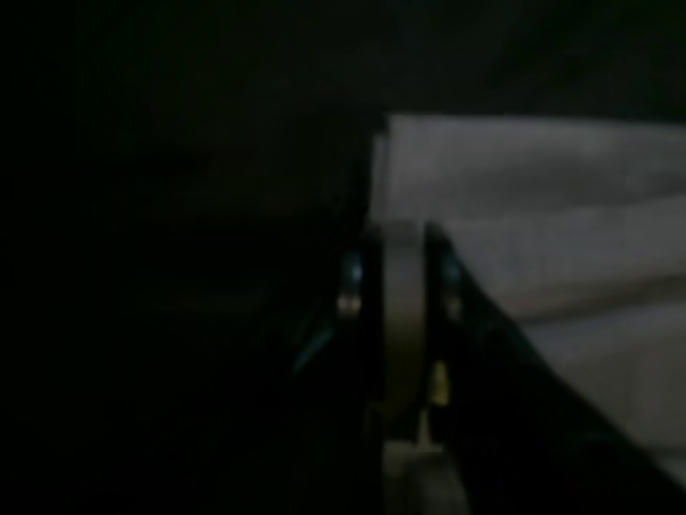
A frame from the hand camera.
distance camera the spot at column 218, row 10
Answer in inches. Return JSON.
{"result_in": 6.6}
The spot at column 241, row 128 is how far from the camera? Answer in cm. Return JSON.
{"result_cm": 16.8}
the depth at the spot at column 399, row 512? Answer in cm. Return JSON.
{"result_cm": 15.8}
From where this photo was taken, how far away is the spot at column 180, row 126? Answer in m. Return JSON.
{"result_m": 0.170}
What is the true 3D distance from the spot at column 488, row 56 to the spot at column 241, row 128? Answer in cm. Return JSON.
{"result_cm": 7.9}
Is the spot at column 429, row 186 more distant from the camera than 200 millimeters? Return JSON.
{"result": false}
